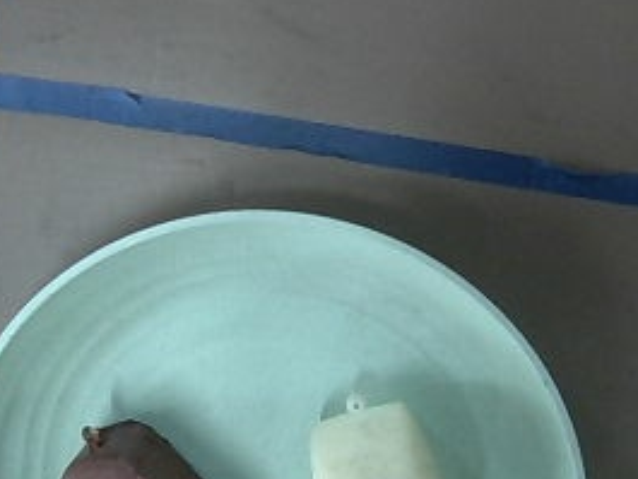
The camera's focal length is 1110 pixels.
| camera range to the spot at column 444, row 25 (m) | 0.334 |
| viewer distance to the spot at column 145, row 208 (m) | 0.351 |
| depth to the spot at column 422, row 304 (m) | 0.343 |
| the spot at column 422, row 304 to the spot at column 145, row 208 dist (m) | 0.091 |
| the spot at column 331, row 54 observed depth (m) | 0.338 |
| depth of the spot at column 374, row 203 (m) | 0.346 |
